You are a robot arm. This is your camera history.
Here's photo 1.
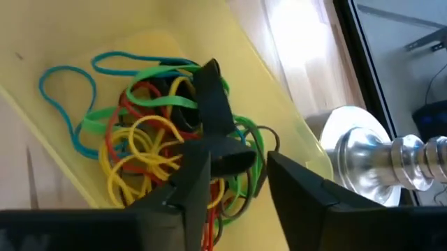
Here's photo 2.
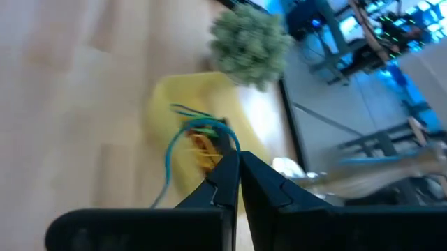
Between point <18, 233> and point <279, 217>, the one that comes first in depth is point <279, 217>.
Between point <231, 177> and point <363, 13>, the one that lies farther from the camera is point <363, 13>.
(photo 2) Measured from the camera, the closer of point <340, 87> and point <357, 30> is point <357, 30>.
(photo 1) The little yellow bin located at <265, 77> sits sixteen centimetres from the camera.
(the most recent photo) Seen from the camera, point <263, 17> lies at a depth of thirty-six centimetres.
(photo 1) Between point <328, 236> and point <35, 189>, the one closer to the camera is point <328, 236>.
